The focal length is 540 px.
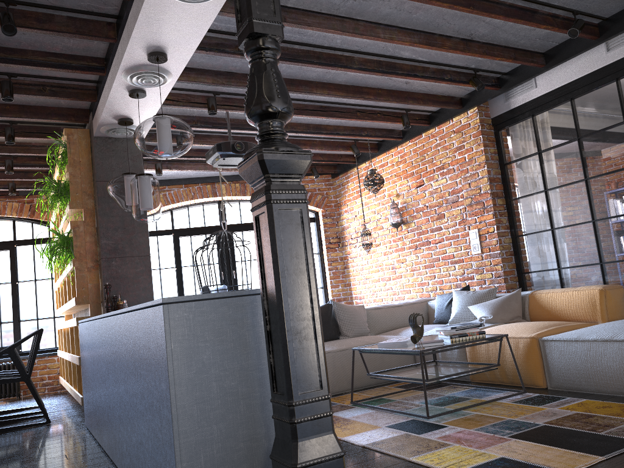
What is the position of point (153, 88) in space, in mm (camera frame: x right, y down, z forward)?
(-1135, -1068, 3879)

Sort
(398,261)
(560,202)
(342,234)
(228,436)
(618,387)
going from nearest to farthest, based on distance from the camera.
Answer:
1. (228,436)
2. (618,387)
3. (560,202)
4. (398,261)
5. (342,234)

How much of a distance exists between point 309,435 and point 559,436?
1505mm

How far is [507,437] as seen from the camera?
2625 millimetres

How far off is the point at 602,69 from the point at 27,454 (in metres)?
5.29

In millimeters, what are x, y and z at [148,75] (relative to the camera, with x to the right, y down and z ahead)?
(-1101, -1088, 3637)

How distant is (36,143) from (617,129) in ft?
18.1

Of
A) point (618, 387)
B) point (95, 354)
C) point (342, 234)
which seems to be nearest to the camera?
point (618, 387)

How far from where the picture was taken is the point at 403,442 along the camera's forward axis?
2754 millimetres

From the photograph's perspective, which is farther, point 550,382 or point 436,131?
point 436,131

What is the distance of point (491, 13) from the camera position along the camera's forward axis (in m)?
3.76

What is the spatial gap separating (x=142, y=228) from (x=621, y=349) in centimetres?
376

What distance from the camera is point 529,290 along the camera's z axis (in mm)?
5358

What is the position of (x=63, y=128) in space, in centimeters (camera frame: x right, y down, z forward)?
(-241, -106, 525)

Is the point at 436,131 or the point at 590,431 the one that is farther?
the point at 436,131

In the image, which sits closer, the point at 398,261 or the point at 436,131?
the point at 436,131

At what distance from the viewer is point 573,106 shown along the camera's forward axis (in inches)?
191

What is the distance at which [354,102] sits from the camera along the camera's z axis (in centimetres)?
551

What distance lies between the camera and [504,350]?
12.9ft

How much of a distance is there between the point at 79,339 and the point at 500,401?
334 centimetres

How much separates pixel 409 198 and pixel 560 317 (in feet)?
8.55

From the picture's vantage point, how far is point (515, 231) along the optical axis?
18.0ft

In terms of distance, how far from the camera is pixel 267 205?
174 cm
